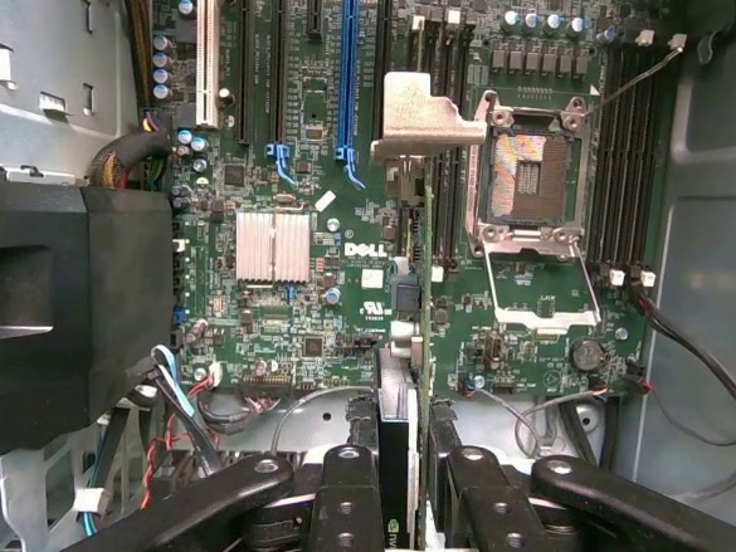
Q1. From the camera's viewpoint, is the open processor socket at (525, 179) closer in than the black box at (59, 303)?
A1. no

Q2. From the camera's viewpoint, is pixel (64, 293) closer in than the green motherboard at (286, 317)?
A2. yes

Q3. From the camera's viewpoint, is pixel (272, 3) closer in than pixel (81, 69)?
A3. no

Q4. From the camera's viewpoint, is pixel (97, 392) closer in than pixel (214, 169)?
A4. yes

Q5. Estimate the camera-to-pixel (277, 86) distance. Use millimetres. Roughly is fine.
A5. 294 mm

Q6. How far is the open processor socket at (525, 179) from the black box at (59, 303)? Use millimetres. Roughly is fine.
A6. 259 mm

